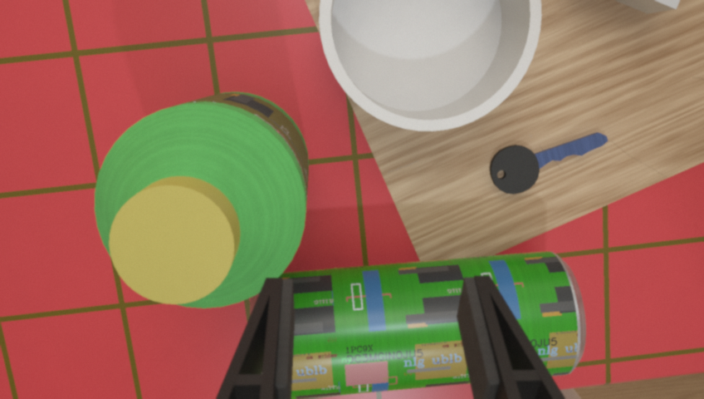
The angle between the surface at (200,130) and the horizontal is 54 degrees.
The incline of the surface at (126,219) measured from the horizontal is 0 degrees.
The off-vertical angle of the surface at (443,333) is 77 degrees.
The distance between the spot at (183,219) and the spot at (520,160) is 18 centimeters.
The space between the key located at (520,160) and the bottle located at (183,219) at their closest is 8 centimeters.
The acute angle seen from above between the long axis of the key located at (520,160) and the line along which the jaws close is 10 degrees.
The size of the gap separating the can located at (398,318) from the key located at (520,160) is 3 centimeters.
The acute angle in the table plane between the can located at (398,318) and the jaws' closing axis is 4 degrees.
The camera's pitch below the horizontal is 78 degrees.
